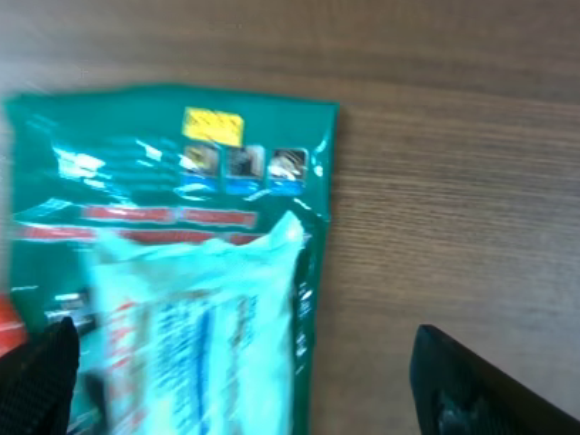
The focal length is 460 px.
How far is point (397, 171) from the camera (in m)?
0.199
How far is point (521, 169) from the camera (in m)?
0.199
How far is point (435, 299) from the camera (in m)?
0.197
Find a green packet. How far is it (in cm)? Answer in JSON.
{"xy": [168, 165], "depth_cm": 18.1}
